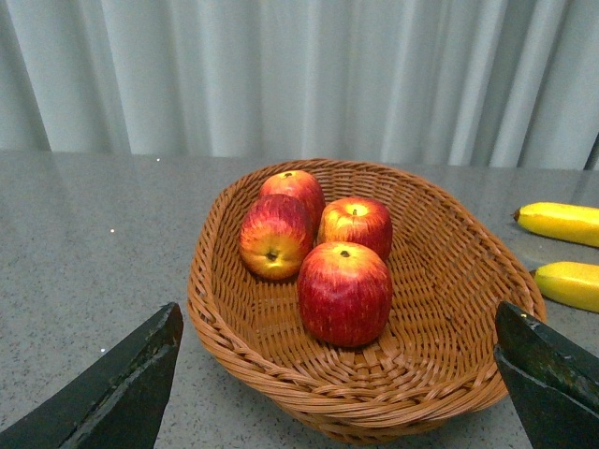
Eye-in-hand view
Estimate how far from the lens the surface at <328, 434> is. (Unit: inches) 8.3
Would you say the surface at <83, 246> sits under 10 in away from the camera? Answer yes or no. No.
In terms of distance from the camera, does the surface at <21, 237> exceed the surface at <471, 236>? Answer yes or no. Yes.
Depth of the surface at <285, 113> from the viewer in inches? 25.4
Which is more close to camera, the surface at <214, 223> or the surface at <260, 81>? surface at <214, 223>
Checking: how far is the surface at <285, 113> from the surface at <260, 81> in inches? 2.6
